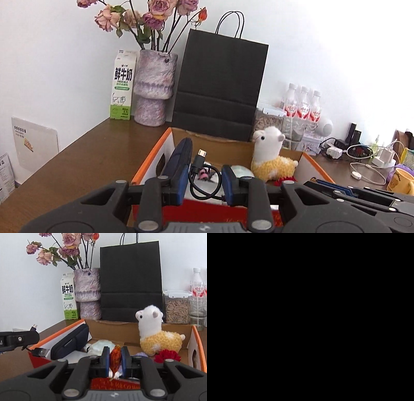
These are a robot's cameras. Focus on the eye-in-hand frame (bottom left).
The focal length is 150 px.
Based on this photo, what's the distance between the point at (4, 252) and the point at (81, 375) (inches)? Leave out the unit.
55.4
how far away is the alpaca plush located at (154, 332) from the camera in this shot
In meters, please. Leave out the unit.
0.325
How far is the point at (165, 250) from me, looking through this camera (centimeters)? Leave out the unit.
55.7
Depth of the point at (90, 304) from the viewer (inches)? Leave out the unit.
26.1
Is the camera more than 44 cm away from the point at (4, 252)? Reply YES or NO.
YES
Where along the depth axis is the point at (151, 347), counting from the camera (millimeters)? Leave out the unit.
326
